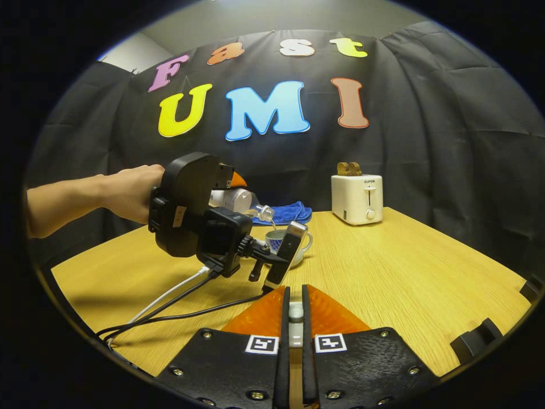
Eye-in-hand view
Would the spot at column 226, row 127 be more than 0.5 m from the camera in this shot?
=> Yes.
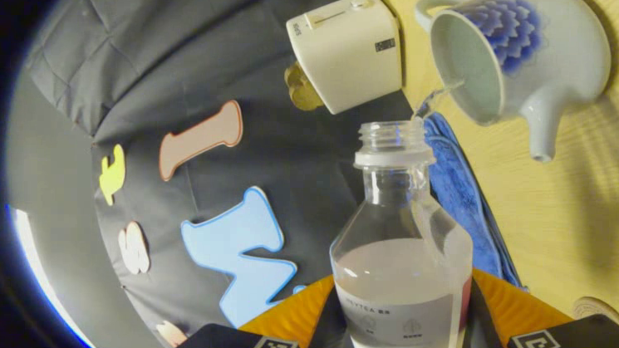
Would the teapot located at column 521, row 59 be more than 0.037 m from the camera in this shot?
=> Yes.
